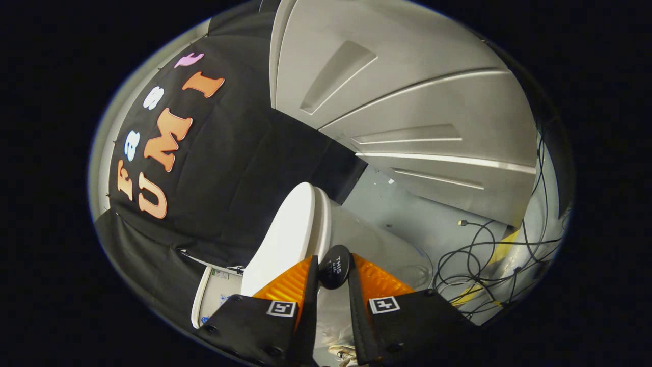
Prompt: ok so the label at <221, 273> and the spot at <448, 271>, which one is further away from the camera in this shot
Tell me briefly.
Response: the label at <221, 273>

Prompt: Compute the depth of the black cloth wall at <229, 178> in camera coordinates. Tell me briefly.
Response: Roughly 80.9 cm from the viewpoint.

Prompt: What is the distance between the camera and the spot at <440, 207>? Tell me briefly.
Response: Looks like 36.7 cm.

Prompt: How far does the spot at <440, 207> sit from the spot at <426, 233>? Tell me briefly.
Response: Estimated: 8.7 cm.

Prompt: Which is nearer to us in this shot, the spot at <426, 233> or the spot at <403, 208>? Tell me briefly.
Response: The spot at <426, 233>, I think.

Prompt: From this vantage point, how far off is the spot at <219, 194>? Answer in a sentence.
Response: The camera is 82.1 cm from the spot at <219, 194>.

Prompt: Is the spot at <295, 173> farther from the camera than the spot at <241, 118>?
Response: yes

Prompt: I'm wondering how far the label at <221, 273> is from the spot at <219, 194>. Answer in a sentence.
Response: It comes to 60.9 cm.

